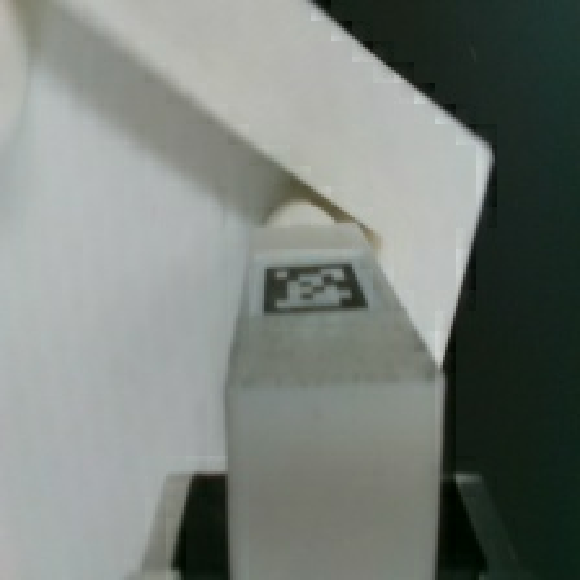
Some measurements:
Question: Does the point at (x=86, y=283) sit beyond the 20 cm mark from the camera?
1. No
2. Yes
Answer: 1. No

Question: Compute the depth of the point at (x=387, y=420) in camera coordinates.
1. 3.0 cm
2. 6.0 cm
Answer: 2. 6.0 cm

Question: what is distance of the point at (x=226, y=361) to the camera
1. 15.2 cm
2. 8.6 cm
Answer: 1. 15.2 cm

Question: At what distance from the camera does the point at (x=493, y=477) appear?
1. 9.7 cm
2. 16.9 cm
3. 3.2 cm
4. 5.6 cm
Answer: 2. 16.9 cm

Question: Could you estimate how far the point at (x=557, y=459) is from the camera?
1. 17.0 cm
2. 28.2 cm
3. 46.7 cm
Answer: 1. 17.0 cm

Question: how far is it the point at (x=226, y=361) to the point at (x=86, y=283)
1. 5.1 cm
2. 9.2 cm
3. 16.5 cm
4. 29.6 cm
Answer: 1. 5.1 cm

